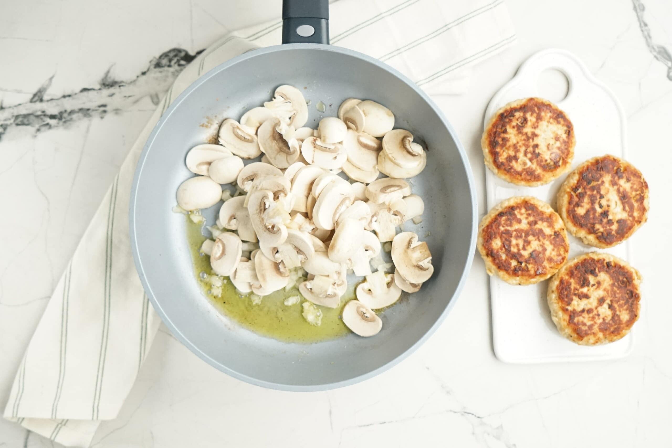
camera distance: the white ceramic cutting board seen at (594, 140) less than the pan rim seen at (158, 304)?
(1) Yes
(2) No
(2) No
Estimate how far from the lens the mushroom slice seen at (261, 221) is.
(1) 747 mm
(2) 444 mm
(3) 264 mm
(2) 444 mm
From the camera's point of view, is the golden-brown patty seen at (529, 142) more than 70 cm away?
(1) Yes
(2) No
(2) No
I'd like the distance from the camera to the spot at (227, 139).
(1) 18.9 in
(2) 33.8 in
(1) 18.9 in
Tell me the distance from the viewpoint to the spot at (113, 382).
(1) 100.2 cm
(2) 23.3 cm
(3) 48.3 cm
(3) 48.3 cm
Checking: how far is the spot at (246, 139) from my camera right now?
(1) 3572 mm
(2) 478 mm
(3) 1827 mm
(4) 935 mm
(2) 478 mm
